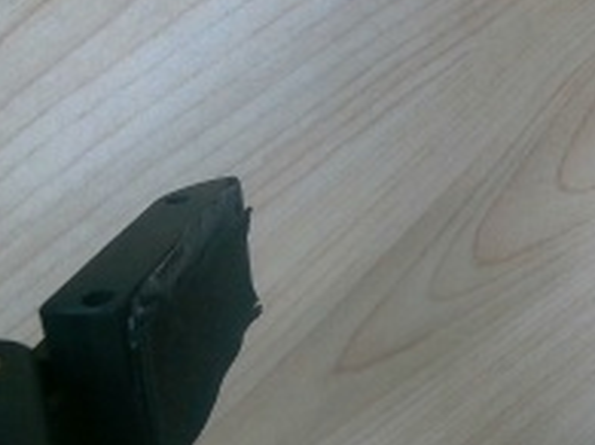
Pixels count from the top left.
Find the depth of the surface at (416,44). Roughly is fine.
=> I'd say 179 millimeters.
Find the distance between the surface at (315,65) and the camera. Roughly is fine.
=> Estimated at 184 millimeters.
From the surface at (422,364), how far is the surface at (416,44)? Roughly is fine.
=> ~87 millimeters
